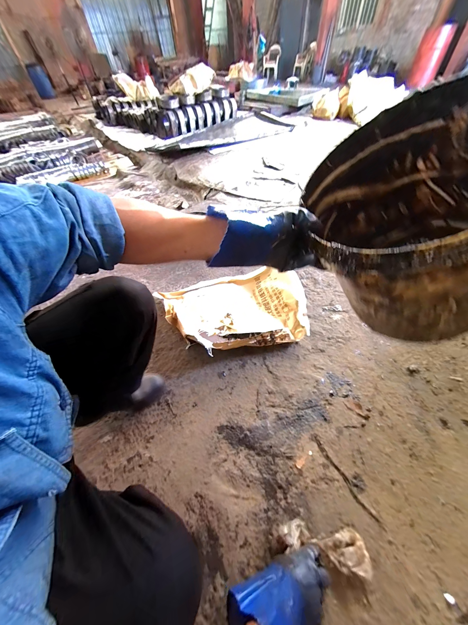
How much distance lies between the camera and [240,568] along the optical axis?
48.7 centimetres

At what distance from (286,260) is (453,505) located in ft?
2.469

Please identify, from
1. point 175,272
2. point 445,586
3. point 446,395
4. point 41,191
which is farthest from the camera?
point 175,272

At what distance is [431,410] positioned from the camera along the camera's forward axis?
2.217 feet

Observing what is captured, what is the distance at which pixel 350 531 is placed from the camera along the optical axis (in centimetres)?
51.1

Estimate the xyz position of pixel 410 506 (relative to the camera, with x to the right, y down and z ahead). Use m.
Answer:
(0.442, 0.486, 0.543)

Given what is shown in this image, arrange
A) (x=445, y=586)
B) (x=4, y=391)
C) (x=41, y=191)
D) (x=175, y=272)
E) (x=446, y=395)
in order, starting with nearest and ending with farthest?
(x=4, y=391) → (x=41, y=191) → (x=445, y=586) → (x=446, y=395) → (x=175, y=272)

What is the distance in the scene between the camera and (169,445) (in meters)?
0.652

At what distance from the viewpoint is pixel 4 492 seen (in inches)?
7.08

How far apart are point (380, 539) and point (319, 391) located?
0.350 m

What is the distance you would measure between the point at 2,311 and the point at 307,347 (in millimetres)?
815

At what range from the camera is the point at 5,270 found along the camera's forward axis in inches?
8.16

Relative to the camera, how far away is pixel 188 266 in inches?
48.15

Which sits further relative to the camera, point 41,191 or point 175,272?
point 175,272

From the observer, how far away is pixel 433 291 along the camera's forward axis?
0.299 metres

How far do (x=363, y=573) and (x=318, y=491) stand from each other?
14.6 cm

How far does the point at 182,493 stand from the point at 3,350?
587mm

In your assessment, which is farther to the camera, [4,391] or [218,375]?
[218,375]

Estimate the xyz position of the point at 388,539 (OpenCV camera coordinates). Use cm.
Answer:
(36.6, 53.8, 51.2)

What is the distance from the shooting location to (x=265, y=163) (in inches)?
87.93

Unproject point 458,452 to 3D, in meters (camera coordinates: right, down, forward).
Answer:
(0.635, 0.395, 0.612)

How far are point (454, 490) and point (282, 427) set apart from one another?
0.453 metres

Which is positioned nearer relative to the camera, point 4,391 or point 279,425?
point 4,391
